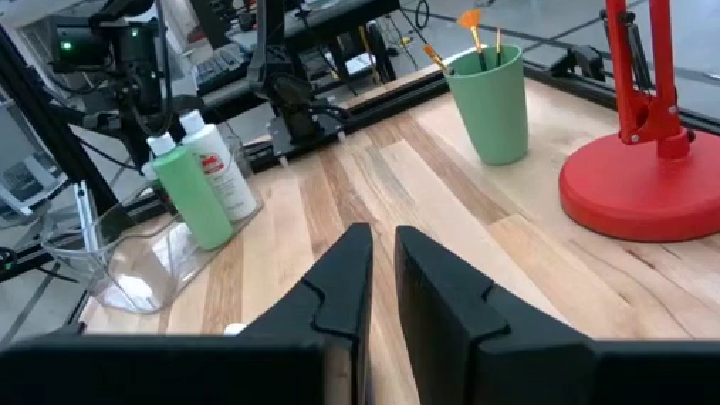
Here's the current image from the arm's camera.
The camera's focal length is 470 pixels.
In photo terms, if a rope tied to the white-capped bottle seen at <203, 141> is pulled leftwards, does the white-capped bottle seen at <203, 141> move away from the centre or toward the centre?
Away from the centre.
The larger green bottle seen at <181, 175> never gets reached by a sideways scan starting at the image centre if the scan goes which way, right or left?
Right.
